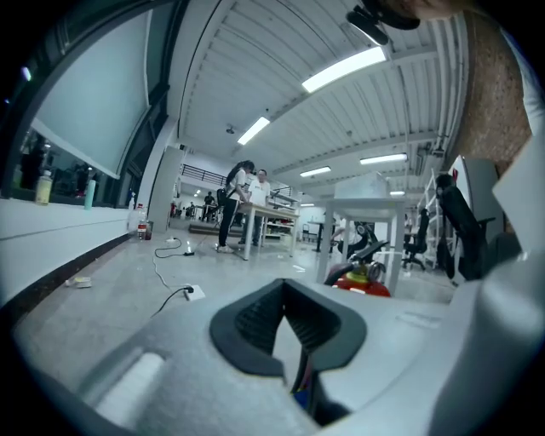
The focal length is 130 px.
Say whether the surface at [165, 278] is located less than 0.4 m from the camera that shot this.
No
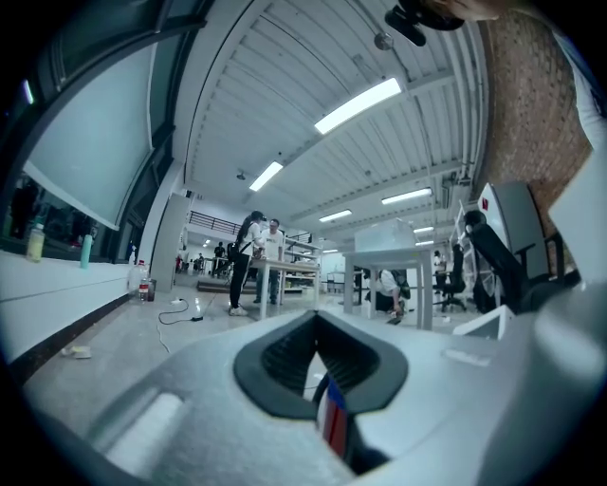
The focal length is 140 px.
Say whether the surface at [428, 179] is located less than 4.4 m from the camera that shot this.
Yes
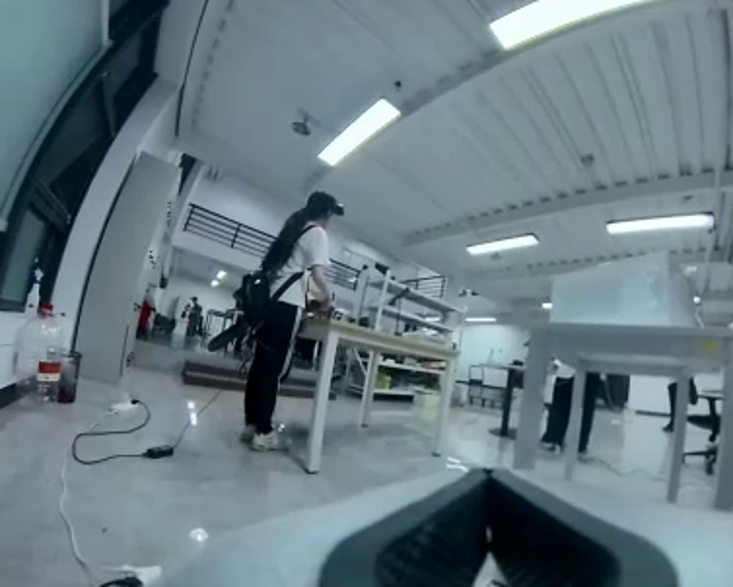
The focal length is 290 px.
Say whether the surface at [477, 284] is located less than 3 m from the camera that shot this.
No
